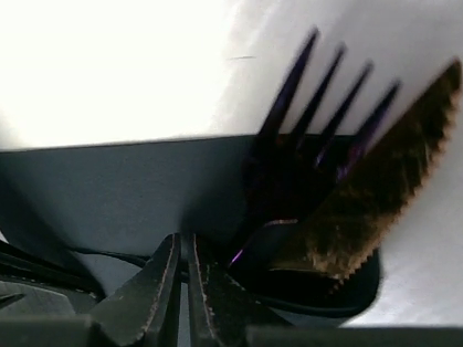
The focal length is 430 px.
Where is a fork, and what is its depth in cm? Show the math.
Pixel: (292, 170)
Edge pixels: (253, 141), (335, 184)
Size in the image = sqrt((335 - 253)^2 + (184 - 141)^2) = 93 px
Physical size: about 2.6 cm
Distance = focal length * physical size / size in the image = 430 * 2.6 / 93 = 12.0 cm
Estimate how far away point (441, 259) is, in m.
0.117
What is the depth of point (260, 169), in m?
0.129
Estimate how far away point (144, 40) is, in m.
0.128
